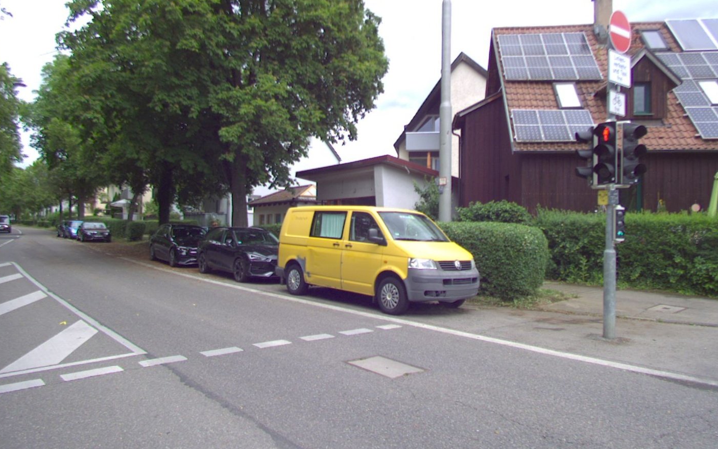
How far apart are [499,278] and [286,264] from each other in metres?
4.63

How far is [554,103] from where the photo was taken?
54.9ft

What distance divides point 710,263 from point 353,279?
8201mm

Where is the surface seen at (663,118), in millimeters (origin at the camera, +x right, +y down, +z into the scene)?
(9381, -3192, 15827)

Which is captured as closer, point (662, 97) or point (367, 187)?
point (662, 97)

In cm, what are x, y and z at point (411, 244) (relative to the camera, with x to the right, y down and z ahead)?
(92, 34, 889)

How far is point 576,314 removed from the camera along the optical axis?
31.3ft

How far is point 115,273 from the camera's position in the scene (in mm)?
15272

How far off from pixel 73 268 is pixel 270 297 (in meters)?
9.13

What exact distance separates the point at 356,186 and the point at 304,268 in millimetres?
12358

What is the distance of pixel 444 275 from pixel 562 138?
887cm

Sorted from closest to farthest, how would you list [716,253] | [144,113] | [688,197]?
[716,253] → [688,197] → [144,113]

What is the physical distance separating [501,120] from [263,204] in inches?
756

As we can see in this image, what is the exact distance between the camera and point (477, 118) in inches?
777

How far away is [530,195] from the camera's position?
613 inches

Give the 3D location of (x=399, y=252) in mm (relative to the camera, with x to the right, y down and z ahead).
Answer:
(698, 461, 8850)

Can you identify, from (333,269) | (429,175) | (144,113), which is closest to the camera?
(333,269)

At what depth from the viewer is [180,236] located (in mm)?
20054

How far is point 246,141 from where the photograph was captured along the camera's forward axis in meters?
16.6

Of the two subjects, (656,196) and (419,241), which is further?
(656,196)

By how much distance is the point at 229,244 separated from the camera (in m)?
14.0

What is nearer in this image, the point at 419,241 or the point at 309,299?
the point at 419,241

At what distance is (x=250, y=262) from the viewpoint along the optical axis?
13.0 metres
